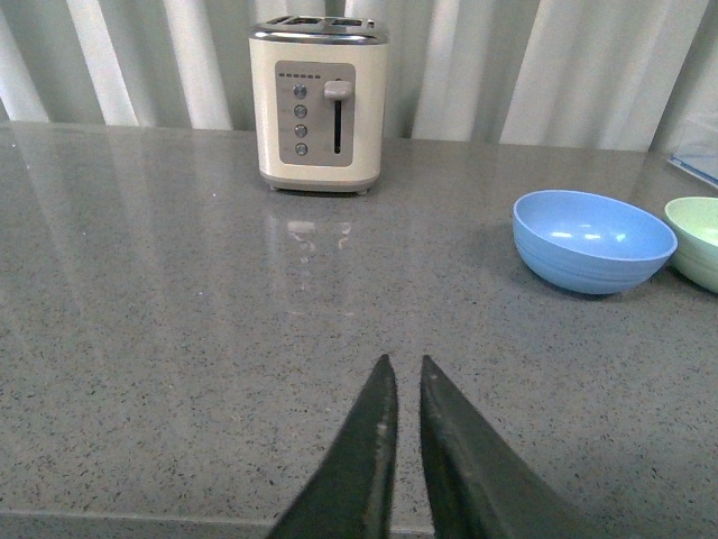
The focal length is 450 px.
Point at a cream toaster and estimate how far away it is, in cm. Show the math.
Position in the image: (318, 66)
Endpoints: (255, 102), (383, 105)
Size in pixels = √((383 - 255)² + (105 - 102)²) = 128 px
True size ≈ 14.0 cm
Distance = focal length · true size / size in pixels = 450 · 14.0 / 128 = 49.2 cm
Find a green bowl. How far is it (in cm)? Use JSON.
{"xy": [691, 216], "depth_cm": 44.7}
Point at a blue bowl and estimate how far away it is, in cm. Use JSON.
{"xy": [604, 246], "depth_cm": 42.7}
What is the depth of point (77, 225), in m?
0.47
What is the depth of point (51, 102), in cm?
79.5
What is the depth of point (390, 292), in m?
0.38
